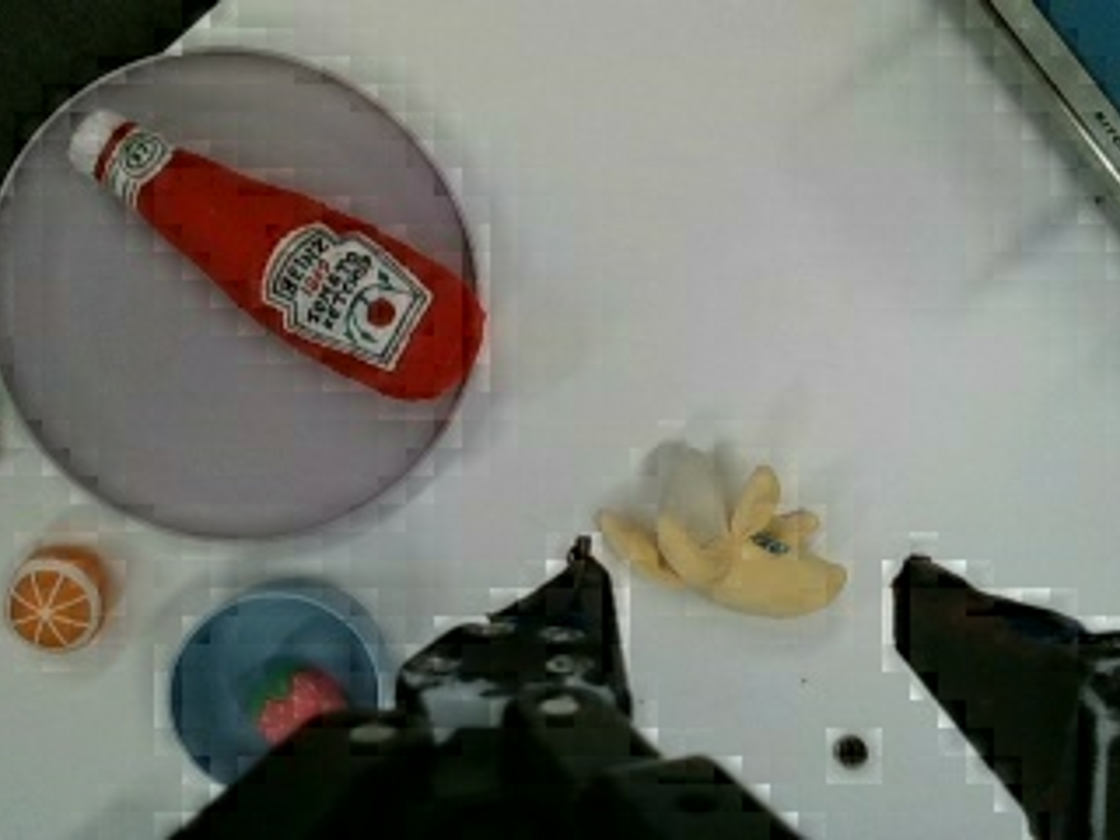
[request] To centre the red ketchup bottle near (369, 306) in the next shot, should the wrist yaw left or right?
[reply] left
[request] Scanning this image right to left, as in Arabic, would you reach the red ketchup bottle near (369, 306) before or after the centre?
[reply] after
